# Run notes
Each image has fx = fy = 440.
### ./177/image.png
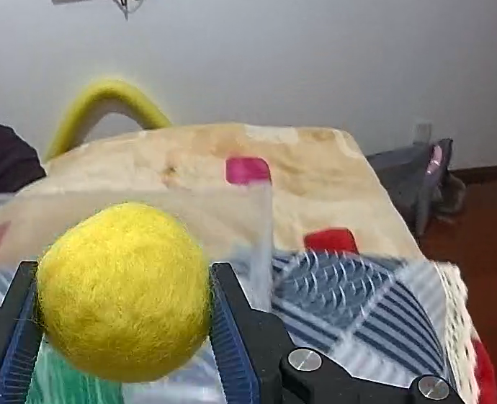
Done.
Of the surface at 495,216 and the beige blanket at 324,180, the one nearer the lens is the beige blanket at 324,180.
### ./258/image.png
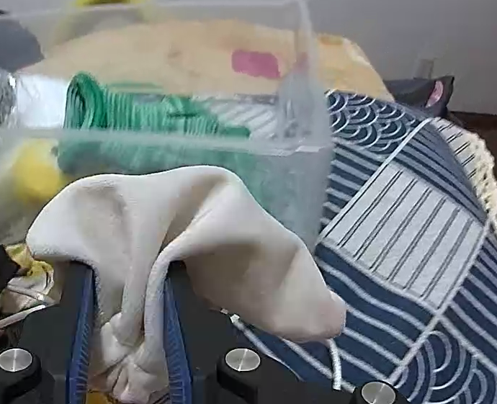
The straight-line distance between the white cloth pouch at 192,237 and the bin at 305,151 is 0.063 meters.
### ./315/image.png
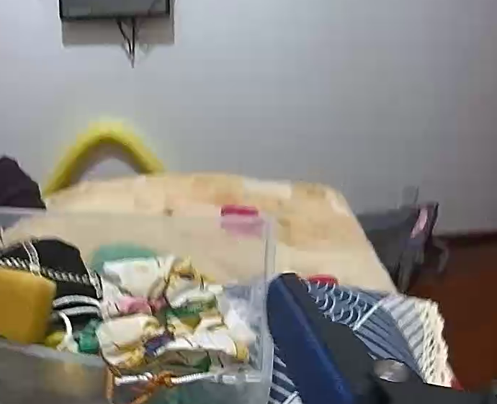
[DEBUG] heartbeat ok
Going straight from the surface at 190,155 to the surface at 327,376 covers 1.624 meters.
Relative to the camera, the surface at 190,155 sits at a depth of 1.681 meters.
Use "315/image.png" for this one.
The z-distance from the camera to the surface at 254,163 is 1.729 meters.
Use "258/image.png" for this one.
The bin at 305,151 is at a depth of 0.156 meters.
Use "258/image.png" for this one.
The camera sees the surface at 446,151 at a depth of 0.290 meters.
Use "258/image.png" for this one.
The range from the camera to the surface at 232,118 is 0.300 meters.
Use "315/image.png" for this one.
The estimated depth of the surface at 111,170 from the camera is 1.651 meters.
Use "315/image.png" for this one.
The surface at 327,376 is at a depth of 0.088 meters.
